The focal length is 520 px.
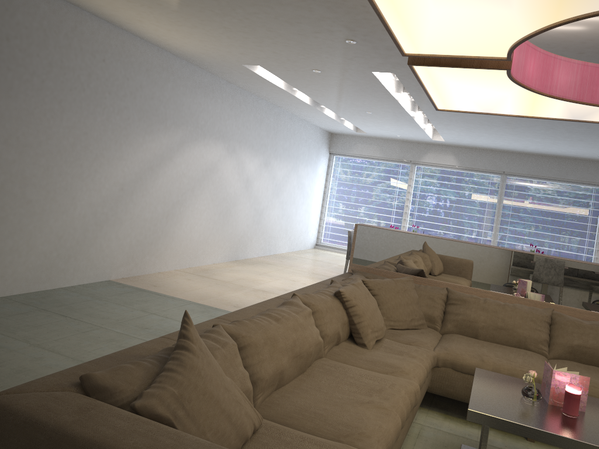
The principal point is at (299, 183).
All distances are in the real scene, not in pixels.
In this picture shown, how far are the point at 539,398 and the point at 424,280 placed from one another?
1.62 metres

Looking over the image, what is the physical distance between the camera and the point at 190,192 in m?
6.49

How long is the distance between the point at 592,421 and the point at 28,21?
14.8 ft

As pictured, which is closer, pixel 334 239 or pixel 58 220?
pixel 58 220

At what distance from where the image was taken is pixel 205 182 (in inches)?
267

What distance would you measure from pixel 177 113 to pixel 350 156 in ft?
18.6

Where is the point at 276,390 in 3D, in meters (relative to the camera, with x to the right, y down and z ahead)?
(-0.09, 0.84, 2.10)

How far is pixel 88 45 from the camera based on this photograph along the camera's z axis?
4.67 m

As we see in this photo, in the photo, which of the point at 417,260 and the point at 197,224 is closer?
the point at 417,260

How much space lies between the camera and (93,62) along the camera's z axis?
4.75 m

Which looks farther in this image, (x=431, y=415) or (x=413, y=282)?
(x=413, y=282)

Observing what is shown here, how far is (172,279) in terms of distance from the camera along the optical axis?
584cm

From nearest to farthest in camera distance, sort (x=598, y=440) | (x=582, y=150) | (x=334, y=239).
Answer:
(x=598, y=440)
(x=582, y=150)
(x=334, y=239)

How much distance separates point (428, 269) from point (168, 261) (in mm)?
3452

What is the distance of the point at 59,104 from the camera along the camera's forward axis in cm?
446

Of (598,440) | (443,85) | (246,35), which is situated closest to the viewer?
(598,440)

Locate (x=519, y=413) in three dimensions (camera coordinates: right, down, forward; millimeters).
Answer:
(940, 981, 2207)

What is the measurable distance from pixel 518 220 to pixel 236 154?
18.8 feet

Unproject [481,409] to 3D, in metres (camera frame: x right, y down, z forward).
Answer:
(0.77, 0.96, 2.19)

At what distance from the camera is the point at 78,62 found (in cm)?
458

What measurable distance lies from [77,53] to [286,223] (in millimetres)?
5580

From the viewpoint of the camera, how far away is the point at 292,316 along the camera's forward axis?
2351mm

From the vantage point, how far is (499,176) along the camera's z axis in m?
10.0
